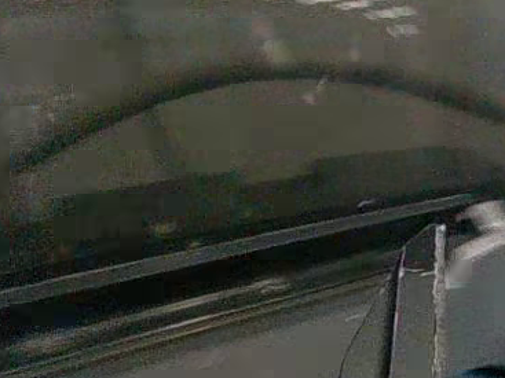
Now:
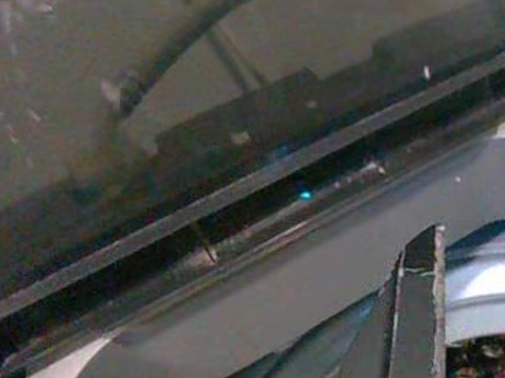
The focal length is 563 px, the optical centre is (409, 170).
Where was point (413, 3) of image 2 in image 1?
[356, 134]
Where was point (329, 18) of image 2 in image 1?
[270, 128]
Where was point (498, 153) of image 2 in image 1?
hidden
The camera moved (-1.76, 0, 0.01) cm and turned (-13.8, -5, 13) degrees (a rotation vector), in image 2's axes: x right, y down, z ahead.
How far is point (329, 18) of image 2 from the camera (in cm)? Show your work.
Same point in image 1: (270, 128)
Lens distortion: small
Without the rotation = (270, 128) rotated by (13.8, 5, -13) degrees = (295, 18)
Disparity in x = 295 - 329 = -34 px
Pixels from centre = 295 - 409 = -114 px
Depth = (focal length * move right - pixels from centre * move ahead) / disparity = (563 * (-1.76) - (-114) * 0.01) / (-34) = (-990.88 - (-1.14)) / (-34) = -989.74 / (-34) = 29.1 cm
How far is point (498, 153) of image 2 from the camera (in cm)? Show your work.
Same point in image 1: hidden, so can't triangulate
Depth by eye: about 32.9 cm
